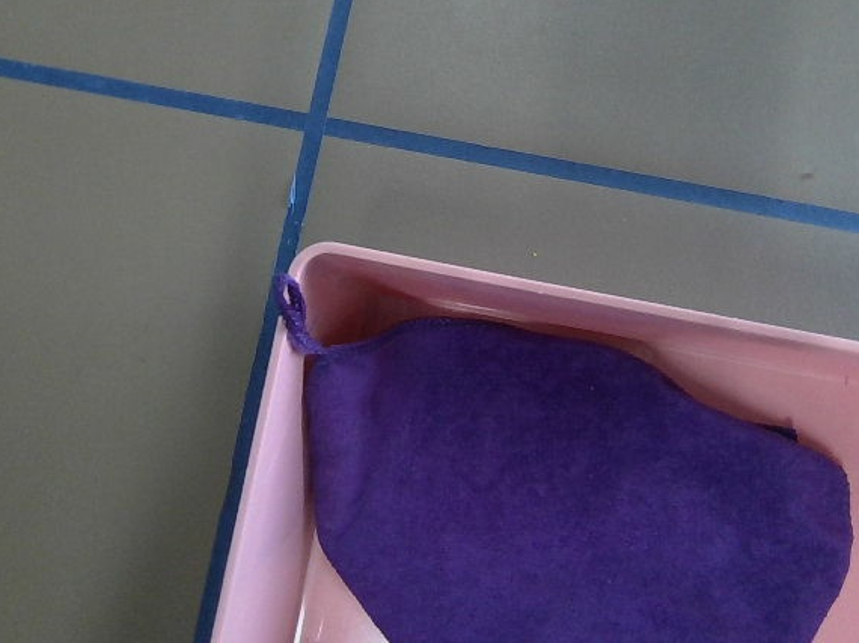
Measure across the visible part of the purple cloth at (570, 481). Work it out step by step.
Real size ≈ 25.9 cm
Edge pixels: (312, 481), (846, 481)
Size in the image = 846 - 312 = 534 px
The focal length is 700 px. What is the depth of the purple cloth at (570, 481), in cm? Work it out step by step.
Distance from the camera = focal length × real size / size in the image = 700 × 25.9 / 534 = 34.0 cm
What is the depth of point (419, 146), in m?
0.375
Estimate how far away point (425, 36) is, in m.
0.380
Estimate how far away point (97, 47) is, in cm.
38.2
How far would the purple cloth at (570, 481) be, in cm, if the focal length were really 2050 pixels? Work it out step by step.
Distance from the camera = focal length × real size / size in the image = 2050 × 25.9 / 534 = 99.4 cm
